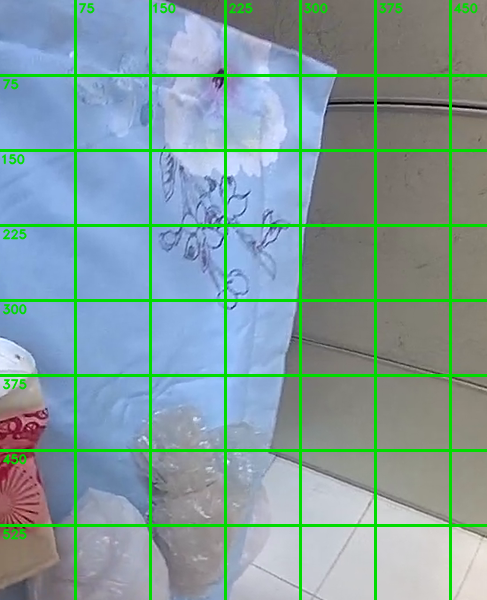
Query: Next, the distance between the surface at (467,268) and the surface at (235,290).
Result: Straight line: 18.6 in.
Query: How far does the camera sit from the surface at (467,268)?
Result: That's 25.5 in.
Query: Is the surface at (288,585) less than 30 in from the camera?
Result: No
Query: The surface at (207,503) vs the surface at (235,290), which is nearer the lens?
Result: The closer one is the surface at (207,503).
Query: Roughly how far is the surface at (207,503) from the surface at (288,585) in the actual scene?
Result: Somewhere around 33.0 in.
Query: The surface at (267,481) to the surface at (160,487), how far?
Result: That's roughly 38.3 in.
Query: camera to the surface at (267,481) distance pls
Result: 45.4 in, roughly.
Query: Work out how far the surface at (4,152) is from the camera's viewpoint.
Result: The camera is 6.7 in from the surface at (4,152).
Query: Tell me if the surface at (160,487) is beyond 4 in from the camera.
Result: Yes
